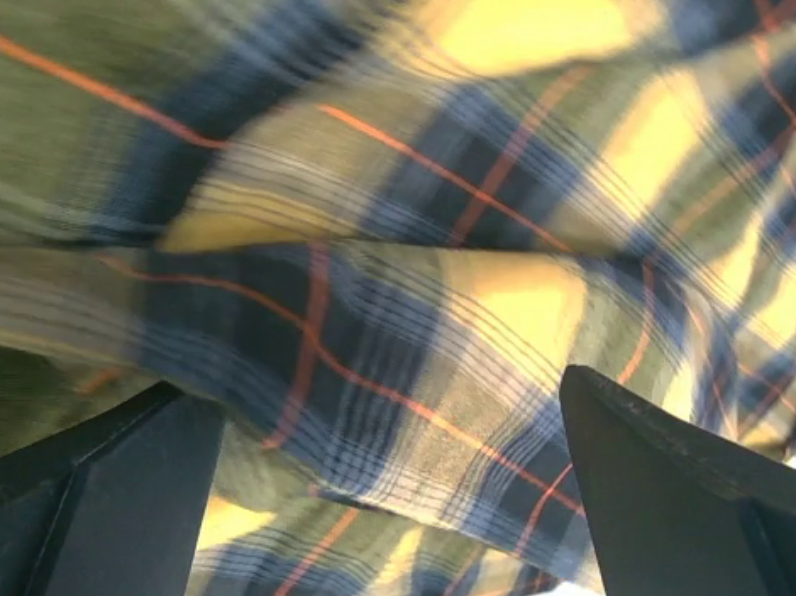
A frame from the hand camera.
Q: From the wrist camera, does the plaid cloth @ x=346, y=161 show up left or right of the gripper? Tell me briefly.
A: Left for the plaid cloth.
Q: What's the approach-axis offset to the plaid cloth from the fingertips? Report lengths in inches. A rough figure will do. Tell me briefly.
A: Approx. 2 inches.
